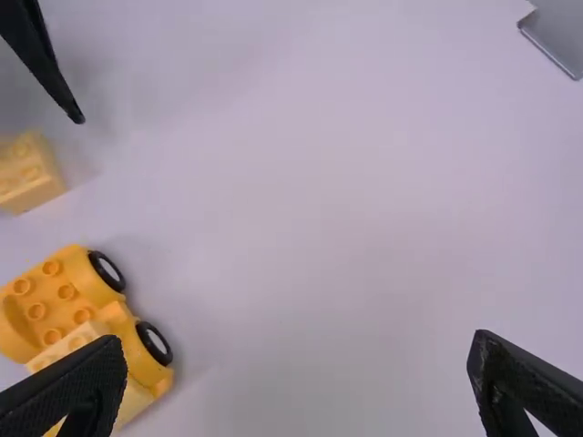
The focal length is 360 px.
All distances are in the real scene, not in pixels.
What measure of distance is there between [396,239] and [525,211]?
0.09 meters

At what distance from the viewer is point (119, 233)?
8.48 inches

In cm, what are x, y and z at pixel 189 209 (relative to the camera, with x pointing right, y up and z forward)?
(-6.4, 0.8, 22.2)

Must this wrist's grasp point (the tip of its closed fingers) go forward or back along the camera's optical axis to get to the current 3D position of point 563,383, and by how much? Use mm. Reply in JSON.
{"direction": "back", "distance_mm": 31}

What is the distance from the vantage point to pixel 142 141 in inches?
9.18

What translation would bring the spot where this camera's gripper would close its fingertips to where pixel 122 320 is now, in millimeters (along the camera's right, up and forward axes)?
(-86, -15, 84)

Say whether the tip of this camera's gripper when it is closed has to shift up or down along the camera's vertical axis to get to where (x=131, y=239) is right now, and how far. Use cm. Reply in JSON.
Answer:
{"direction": "up", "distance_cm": 2.4}

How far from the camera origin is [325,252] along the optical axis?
0.720ft

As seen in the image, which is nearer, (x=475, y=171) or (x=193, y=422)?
(x=193, y=422)

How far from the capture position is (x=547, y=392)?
66 millimetres

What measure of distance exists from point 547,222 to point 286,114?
0.618ft

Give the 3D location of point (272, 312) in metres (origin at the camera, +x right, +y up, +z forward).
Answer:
(-0.012, -0.052, 0.208)

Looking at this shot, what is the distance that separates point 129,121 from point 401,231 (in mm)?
192

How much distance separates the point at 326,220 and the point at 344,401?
105 millimetres

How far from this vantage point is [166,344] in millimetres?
195

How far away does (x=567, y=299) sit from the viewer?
0.22 metres

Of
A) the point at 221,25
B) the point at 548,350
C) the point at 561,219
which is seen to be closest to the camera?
the point at 548,350

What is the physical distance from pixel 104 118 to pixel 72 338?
14.6cm

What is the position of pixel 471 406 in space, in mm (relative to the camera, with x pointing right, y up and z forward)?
(101, -104, 200)

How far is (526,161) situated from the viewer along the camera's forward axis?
24.7cm

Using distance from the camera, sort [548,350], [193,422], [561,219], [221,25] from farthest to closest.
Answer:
[221,25] → [561,219] → [548,350] → [193,422]

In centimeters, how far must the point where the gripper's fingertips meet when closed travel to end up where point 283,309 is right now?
11.5

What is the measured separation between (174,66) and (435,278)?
22.7 cm

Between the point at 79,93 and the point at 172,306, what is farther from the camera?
the point at 79,93

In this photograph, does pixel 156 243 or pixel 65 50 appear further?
pixel 65 50

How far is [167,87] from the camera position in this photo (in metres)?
0.24

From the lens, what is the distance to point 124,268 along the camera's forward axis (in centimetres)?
21.0
